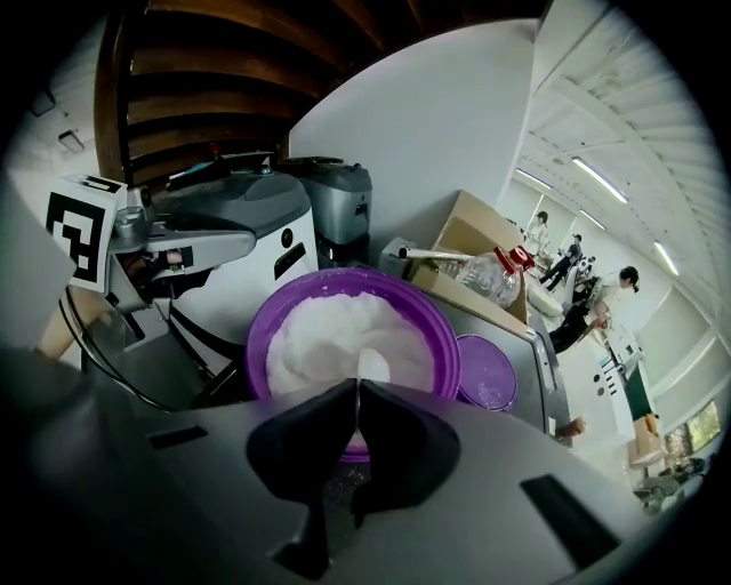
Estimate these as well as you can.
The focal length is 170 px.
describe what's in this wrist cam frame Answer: A dark two-finger gripper points at a purple tub of white powdery or granular material on a cluttered metallic surface. Around it are a round purple lid, a cardboard box holding a clear red-topped container, and some grey and white machines, one with a black and white marker beside it. A bright room with people and ceiling lights is visible on the right, and there are wooden slats overhead.
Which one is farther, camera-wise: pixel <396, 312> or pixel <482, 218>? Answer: Pixel <482, 218>.
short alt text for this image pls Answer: Gripper over a purple tub of white powder
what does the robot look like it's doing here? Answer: It seems to be scooping white powdery or granular material from a purple tub.
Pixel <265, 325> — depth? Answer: 135 mm.
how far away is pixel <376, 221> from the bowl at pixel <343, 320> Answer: 1311 mm.
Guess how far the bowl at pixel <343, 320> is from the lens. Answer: 172 mm.
